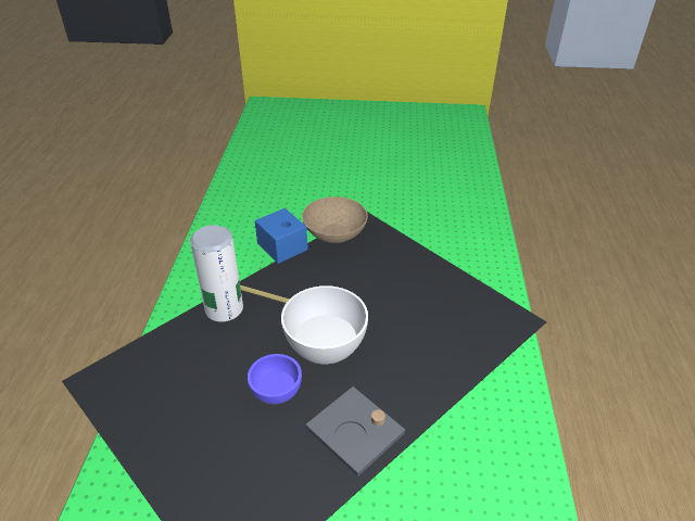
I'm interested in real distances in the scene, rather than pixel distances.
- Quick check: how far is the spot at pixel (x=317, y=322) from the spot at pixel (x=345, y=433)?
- 0.180m
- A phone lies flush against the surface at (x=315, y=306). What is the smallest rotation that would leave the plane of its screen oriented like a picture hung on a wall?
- 21°
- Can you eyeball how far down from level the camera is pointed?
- 41°
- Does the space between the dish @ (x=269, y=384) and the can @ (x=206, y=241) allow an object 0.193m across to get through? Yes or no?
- No
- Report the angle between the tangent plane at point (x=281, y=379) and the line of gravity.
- 90°
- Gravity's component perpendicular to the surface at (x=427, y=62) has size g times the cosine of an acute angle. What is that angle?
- 90°
